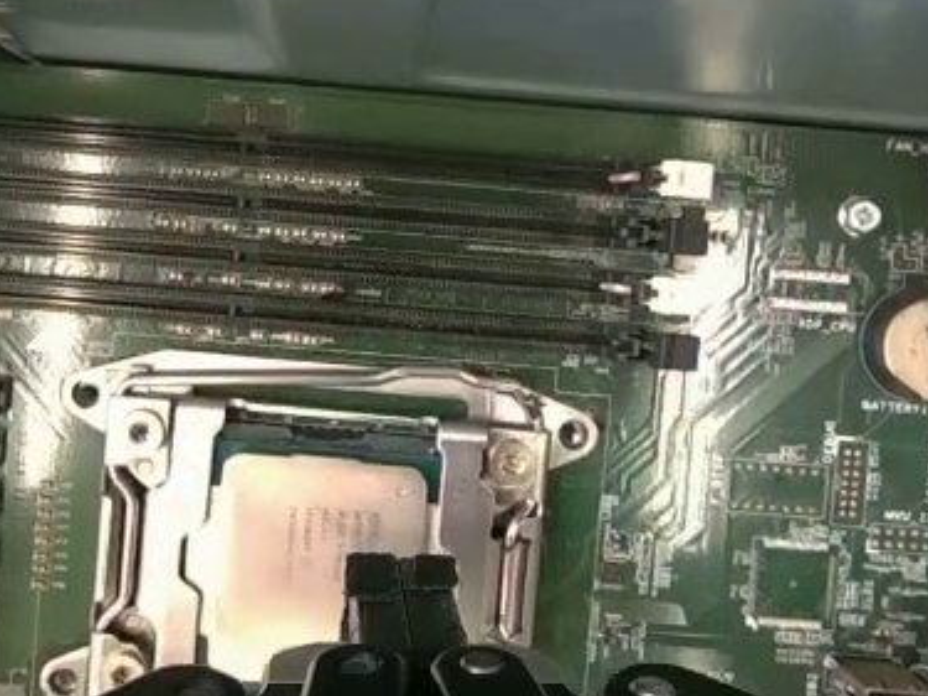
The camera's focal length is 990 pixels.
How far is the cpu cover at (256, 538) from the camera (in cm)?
18.6
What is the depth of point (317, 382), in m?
0.19
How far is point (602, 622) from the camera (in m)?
0.19
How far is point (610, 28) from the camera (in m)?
0.13
